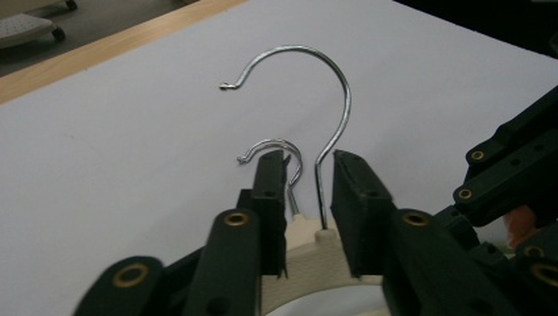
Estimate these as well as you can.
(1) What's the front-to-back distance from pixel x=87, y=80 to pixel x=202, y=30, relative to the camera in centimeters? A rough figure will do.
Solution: 6 cm
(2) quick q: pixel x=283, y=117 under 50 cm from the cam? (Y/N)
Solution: Y
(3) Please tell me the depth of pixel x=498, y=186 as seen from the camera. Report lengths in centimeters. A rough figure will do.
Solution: 12 cm
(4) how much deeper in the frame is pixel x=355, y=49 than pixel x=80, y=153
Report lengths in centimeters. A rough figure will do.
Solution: 9 cm
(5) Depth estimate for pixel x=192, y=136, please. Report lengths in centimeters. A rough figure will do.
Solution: 26 cm
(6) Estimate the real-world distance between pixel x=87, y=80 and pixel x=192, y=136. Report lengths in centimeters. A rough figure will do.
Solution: 16 cm
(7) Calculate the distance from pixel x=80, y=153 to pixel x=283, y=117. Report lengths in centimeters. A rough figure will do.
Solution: 19 cm
